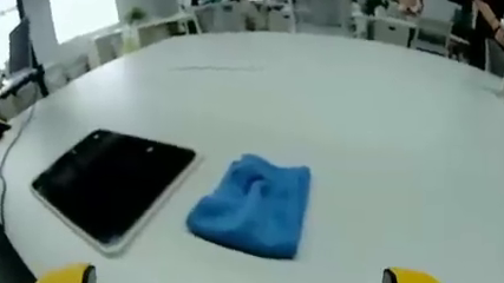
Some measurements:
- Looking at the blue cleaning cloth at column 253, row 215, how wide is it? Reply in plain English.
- To grasp the blue cleaning cloth at column 253, row 215, the gripper must open about 88 mm.
